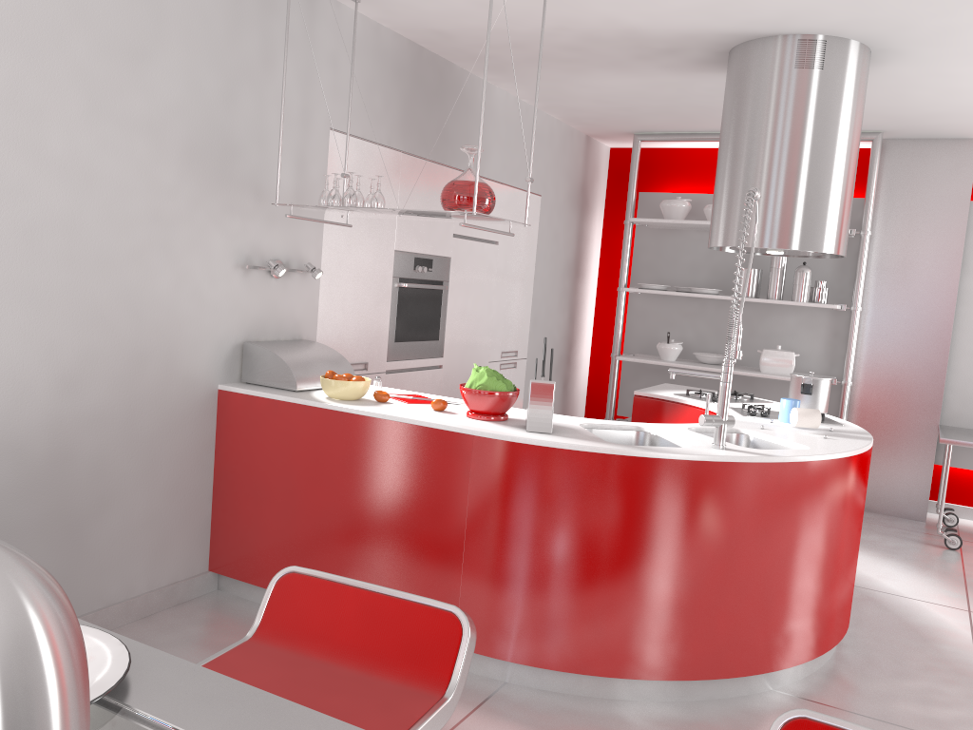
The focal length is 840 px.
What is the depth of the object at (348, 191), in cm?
349.2
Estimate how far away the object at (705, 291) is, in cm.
606.6
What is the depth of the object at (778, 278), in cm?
585.3
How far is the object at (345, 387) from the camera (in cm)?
336.5
